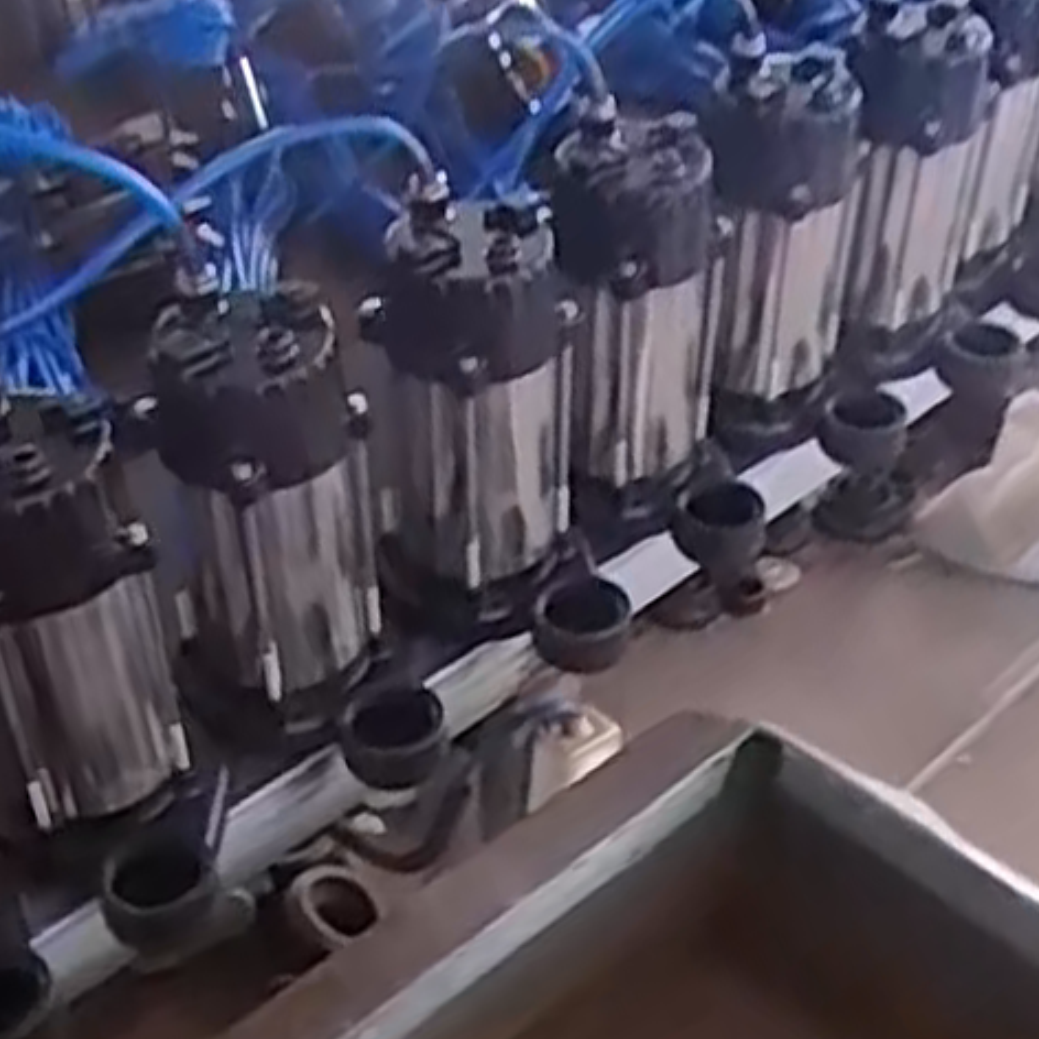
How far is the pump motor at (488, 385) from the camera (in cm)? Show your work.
Edge pixels: (445, 183), (491, 633)
Physical size ≈ 24.6 cm
Apparent size = √((491 − 445)² + (633 − 183)²) = 452 px
Focal length ≈ 1590 px
Depth = focal length × physical size ÷ apparent size = 1590 × 24.6 ÷ 452 = 86.5 cm
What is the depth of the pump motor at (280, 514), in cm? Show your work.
Edge pixels: (215, 282), (293, 750)
Physical size ≈ 24.1 cm
Apparent size = √((293 − 215)² + (750 − 282)²) = 474 px
Depth = focal length × physical size ÷ apparent size = 1590 × 24.1 ÷ 474 = 80.8 cm
